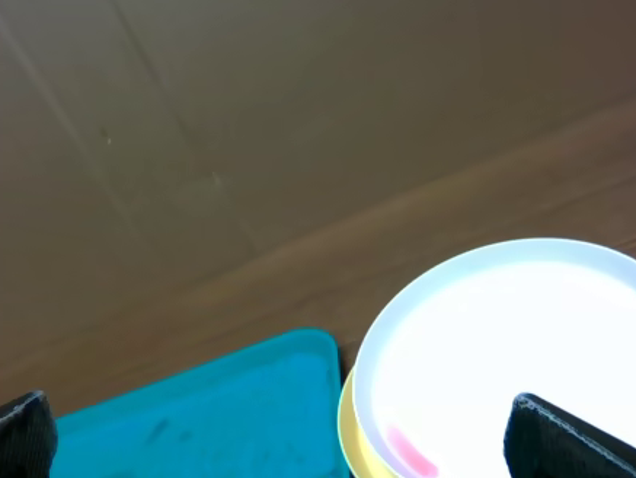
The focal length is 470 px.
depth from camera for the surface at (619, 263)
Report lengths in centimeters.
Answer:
Roughly 28.7 cm
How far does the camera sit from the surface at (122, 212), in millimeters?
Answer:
Roughly 633 mm
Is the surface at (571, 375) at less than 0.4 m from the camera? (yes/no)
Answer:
Yes
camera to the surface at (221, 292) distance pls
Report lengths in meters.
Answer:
Roughly 0.604 m
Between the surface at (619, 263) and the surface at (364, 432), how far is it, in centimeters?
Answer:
Roughly 17.7 cm
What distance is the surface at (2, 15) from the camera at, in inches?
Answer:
Roughly 20.9 in
